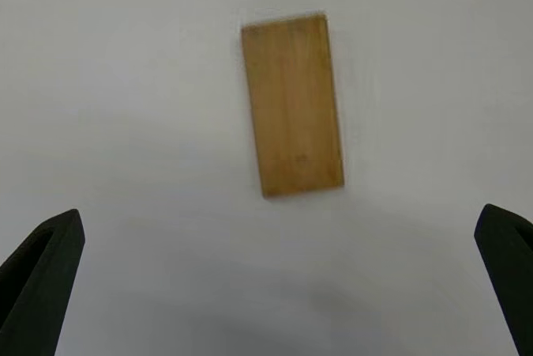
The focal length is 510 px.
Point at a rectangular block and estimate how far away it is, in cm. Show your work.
Position in the image: (287, 53)
Edge pixels: (282, 20), (305, 191)
Size in pixels = √((305 − 282)² + (191 − 20)²) = 173 px
Real size ≈ 6.7 cm
Distance from the camera = focal length × real size ÷ size in pixels = 510 × 6.7 ÷ 173 = 19.8 cm
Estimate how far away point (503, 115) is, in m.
0.221
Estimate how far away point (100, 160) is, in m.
0.225
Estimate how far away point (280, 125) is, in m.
0.205
